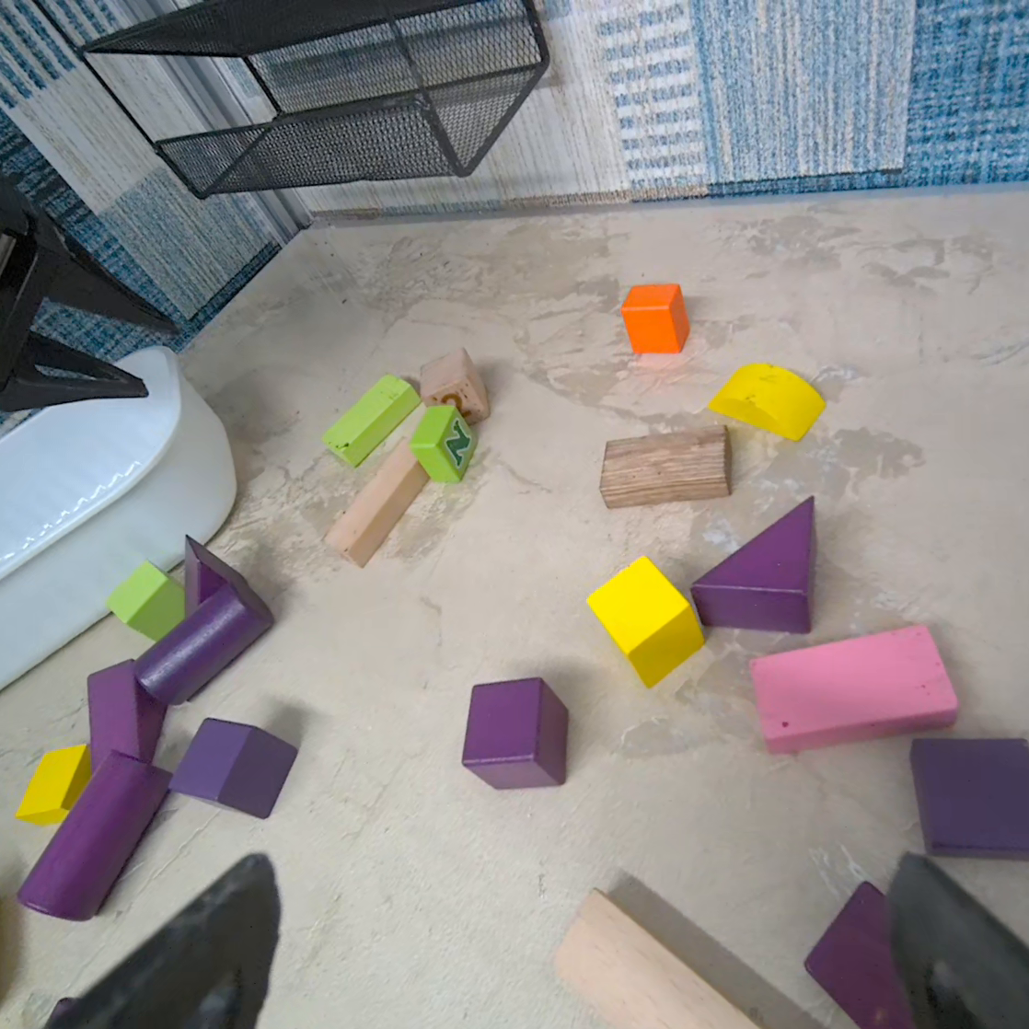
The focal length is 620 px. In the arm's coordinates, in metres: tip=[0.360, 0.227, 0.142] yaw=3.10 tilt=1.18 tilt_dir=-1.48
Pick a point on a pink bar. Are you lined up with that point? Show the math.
Pink bar: at (843, 692)
Spot straight below the gripper: (710, 997)
Gap right in the image ≈ 0.056 m
Gap up in the image ≈ 0.077 m
Image right, in the arm's axes = (cos(yaw), sin(yaw)) = (cos(3.10), sin(3.10)) = (-0.999, 0.042)
Image up, in the arm's axes = (-sin(yaw), cos(yaw)) = (-0.042, -0.999)
Move = gap right × image right + gap up × image up = 0.056 × (-0.999, 0.042) + 0.077 × (-0.042, -0.999) = (-0.059, -0.075) m
Goal = tip + move = (0.360, 0.227) + (-0.059, -0.075) = (0.301, 0.152) m
Length of the move = √((-0.059)² + (-0.075)²) = 0.095 m
Lined up (within 0.02 m)? 0.095 ≥ 0.02, so no
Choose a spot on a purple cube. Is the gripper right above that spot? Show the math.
Purple cube: at (517, 722)
Spot straight below the gripper: (710, 997)
Gap right in the image ≈ -0.056 m
Gap up in the image ≈ 0.077 m
Image right, in the arm's axes = (cos(yaw), sin(yaw)) = (cos(3.10), sin(3.10)) = (-0.999, 0.042)
Image up, in the arm's axes = (-sin(yaw), cos(yaw)) = (-0.042, -0.999)
Move = gap right × image right + gap up × image up = -0.056 × (-0.999, 0.042) + 0.077 × (-0.042, -0.999) = (0.053, -0.079) m
Goal = tip + move = (0.360, 0.227) + (0.053, -0.079) = (0.413, 0.148) m
Length of the move = √(0.053² + (-0.079)²) = 0.095 m
Lined up (within 0.02 m)? 0.095 ≥ 0.02, so no
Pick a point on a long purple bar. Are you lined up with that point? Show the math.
Long purple bar: at (75, 872)
Spot straight below the gripper: (710, 997)
Gap right in the image ≈ -0.260 m
Gap up in the image ≈ 0.047 m
Image right, in the arm's axes = (cos(yaw), sin(yaw)) = (cos(3.10), sin(3.10)) = (-0.999, 0.042)
Image up, in the arm's axes = (-sin(yaw), cos(yaw)) = (-0.042, -0.999)
Move = gap right × image right + gap up × image up = -0.260 × (-0.999, 0.042) + 0.047 × (-0.042, -0.999) = (0.258, -0.058) m
Goal = tip + move = (0.360, 0.227) + (0.258, -0.058) = (0.618, 0.169) m
Length of the move = √(0.258² + (-0.058)²) = 0.264 m
Lined up (within 0.02 m)? 0.264 ≥ 0.02, so no
